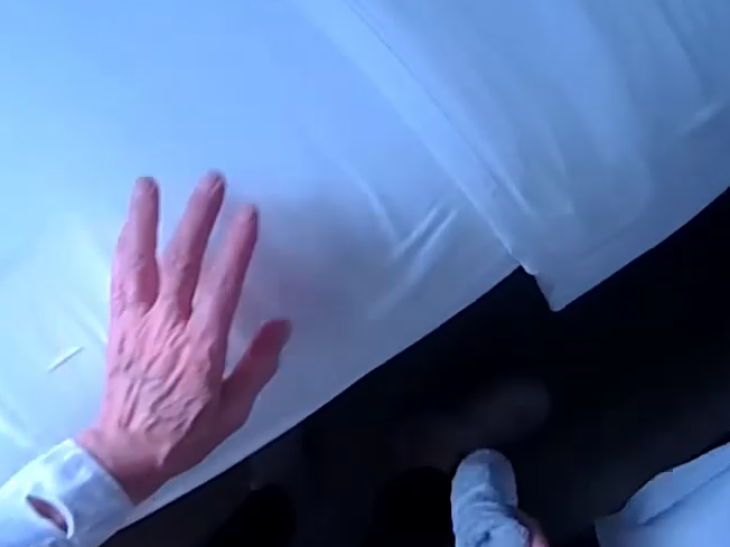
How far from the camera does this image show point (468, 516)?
0.515 metres

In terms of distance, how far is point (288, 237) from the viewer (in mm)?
402

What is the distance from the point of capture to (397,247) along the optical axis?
0.415 meters

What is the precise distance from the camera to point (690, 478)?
705mm

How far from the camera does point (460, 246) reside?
1.400 feet

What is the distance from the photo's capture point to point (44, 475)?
0.311m

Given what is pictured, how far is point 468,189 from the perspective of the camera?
1.316 ft

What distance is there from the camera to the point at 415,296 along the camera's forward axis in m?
0.443

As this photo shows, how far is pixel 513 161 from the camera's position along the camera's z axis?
0.391 m
